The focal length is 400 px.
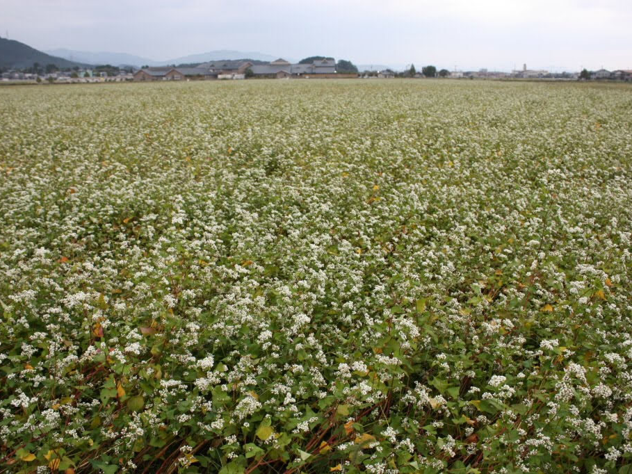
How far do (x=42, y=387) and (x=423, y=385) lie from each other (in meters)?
3.32

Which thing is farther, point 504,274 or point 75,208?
point 75,208

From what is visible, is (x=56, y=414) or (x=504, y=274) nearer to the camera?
(x=56, y=414)

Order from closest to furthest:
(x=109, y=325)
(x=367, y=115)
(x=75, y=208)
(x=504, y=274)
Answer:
1. (x=109, y=325)
2. (x=504, y=274)
3. (x=75, y=208)
4. (x=367, y=115)

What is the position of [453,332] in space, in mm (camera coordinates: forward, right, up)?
(4099, 1418, -985)

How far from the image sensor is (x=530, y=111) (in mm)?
21119

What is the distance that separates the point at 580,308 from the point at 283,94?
104 ft

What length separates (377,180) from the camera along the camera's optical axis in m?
9.27

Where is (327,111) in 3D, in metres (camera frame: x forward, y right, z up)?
(20.70, 0.62, 6.53)

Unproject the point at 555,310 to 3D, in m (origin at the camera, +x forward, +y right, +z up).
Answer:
(4.42, 2.65, -0.81)

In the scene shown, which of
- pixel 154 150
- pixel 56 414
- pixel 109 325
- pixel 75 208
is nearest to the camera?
pixel 56 414

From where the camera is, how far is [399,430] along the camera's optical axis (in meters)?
3.11

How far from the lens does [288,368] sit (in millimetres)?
3519

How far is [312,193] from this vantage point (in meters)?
8.23

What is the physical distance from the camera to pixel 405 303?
14.3 ft

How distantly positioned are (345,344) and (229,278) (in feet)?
6.41

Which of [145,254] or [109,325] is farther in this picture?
[145,254]

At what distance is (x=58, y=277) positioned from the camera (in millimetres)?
4732

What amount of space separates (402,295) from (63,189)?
740 centimetres

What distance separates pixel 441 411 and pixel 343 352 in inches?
39.6

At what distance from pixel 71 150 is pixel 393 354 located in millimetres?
12575

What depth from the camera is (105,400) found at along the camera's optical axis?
10.3 feet

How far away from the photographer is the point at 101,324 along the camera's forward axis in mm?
3922
